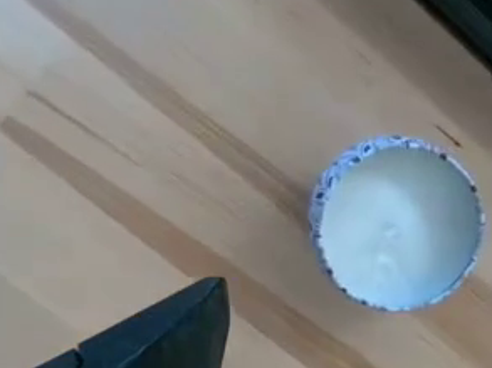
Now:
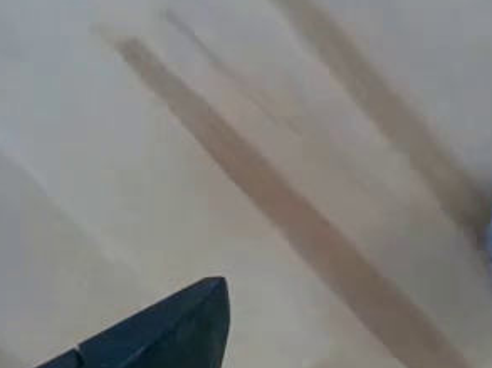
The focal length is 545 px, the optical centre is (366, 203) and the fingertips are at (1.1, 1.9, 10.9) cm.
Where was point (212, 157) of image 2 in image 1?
[89, 200]
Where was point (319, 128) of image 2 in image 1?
[167, 161]
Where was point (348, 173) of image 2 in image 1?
[196, 193]
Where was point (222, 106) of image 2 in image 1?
[86, 156]
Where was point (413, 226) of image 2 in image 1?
[258, 226]
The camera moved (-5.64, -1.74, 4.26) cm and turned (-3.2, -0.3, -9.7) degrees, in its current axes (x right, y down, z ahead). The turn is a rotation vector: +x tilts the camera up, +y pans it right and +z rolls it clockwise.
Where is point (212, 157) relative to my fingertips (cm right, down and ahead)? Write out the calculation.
Match in image 1: (89, 200)
Lens distortion: small
With the camera's turn undone = (89, 200) rotated by (3.2, 0.3, 9.7) degrees = (98, 123)
Parallax in x = 98 - 212 = -114 px
Pixels from centre = 98 - 366 = -268 px
Depth = (focal length * move right - pixels from centre * move ahead) / parallax = (545 * (-5.64) - (-268) * 4.26) / (-114) = (-3073.8 - (-1141.68)) / (-114) = -1932.12 / (-114) = 16.9 cm
Right of the camera = (x - centre x) * depth / focal length = (212 - 366) * 16.9 / 545 = -4.8 cm
Down from the camera = (y - centre y) * depth / focal length = (157 - 203) * 16.9 / 545 = -1.4 cm
From the fingertips = (right, down, depth) - fingertips = (-4.8, -1.4, 16.9) - (1.1, 1.9, 10.9) = (-5.9, -3.3, 6.0) cm
Between the fingers? no
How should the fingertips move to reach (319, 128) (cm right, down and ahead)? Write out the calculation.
Match in image 1: (167, 161)
Lens distortion: small
With the camera's turn undone = (167, 161) rotated by (3.2, 0.3, 9.7) degrees = (181, 97)
Parallax in x = 181 - 319 = -138 px
Pixels from centre = 181 - 366 = -185 px
Depth = (focal length * move right - pixels from centre * move ahead) / parallax = (545 * (-5.64) - (-185) * 4.26) / (-138) = (-3073.8 - (-788.1)) / (-138) = -2285.7 / (-138) = 16.6 cm
Right of the camera = (x - centre x) * depth / focal length = (319 - 366) * 16.6 / 545 = -1.4 cm
Down from the camera = (y - centre y) * depth / focal length = (128 - 203) * 16.6 / 545 = -2.3 cm
From the fingertips = (right, down, depth) - fingertips = (-1.4, -2.3, 16.6) - (1.1, 1.9, 10.9) = (-2.5, -4.2, 5.7) cm
Between the fingers? no
